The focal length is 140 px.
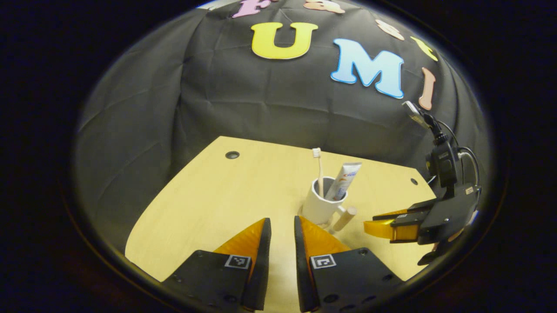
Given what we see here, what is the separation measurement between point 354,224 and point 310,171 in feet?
0.913

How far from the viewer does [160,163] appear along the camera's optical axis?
689 mm

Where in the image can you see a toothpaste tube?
(343, 181)

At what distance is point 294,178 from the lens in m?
0.463

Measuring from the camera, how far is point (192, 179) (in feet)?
1.306

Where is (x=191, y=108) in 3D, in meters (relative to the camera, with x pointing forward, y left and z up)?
(0.744, 0.599, 0.387)

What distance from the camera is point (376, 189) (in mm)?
416

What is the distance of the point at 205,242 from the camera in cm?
21.9

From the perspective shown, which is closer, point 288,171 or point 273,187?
point 273,187

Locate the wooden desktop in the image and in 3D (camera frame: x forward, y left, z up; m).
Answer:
[226, 195], at (0.361, 0.150, -0.122)

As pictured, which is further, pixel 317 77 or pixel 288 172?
pixel 317 77

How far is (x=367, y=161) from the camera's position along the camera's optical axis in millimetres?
608

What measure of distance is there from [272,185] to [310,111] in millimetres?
471

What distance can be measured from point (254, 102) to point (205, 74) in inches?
15.98

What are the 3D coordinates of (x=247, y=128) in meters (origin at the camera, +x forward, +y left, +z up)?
(0.779, 0.184, 0.200)

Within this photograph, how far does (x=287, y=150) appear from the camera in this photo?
2.097 ft

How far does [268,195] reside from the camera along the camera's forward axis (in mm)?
383

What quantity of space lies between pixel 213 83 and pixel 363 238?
40.76 inches

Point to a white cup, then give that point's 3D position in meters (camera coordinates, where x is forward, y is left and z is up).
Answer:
[320, 207], at (0.253, -0.082, -0.111)

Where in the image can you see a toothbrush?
[319,171]

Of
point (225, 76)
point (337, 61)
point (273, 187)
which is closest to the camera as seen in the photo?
point (273, 187)
